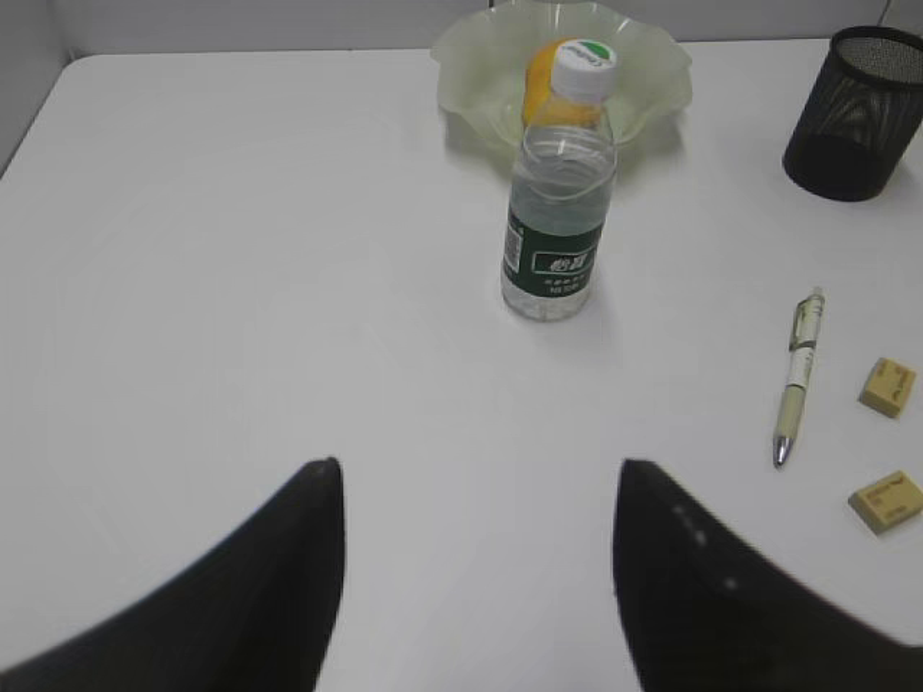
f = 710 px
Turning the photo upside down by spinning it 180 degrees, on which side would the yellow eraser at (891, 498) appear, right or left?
left

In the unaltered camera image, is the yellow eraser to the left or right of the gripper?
right

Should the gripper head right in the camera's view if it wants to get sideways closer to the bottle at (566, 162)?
yes

